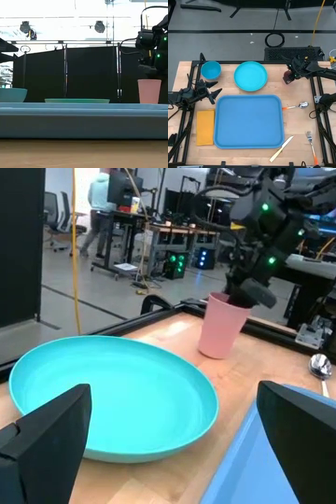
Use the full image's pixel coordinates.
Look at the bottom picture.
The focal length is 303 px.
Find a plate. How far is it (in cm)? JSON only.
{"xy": [115, 392], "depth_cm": 40.6}
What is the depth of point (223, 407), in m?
0.426
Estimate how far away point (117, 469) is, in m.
0.294
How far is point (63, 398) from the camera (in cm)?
9.1
